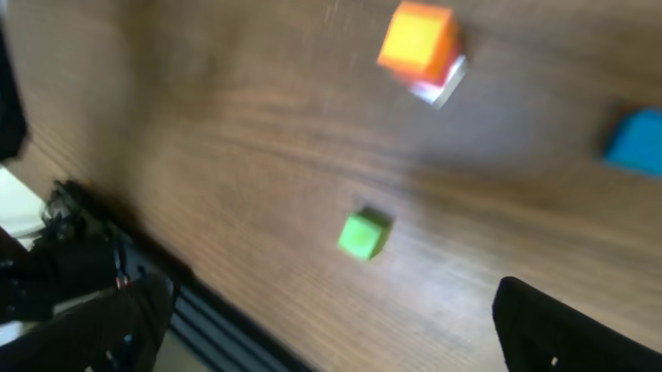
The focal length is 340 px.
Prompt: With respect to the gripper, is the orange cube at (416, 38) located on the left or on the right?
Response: right

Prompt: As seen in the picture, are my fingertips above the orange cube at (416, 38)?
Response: no

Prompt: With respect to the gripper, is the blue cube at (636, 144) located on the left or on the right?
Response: right

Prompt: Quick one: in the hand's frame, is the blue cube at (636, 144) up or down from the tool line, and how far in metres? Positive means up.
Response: 0.015

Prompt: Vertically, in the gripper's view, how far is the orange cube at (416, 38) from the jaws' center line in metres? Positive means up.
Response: 0.060

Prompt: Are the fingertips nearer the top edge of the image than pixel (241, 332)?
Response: yes

